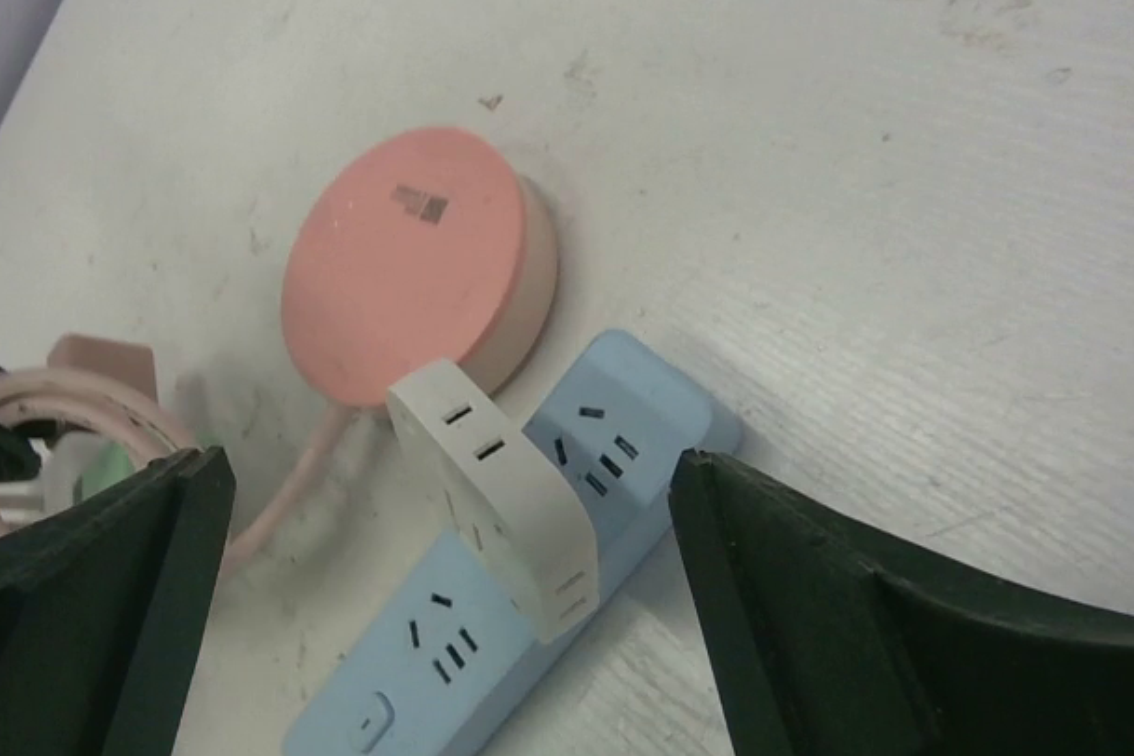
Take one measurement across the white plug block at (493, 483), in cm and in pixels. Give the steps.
True size ≈ 7.2 cm
Opposite edges: (410, 374), (591, 611)
Size in the image = √((591 − 410)² + (611 − 374)²) = 298 px
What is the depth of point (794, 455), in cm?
21.1
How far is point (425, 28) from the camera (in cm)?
34.0
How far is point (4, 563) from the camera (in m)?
0.091
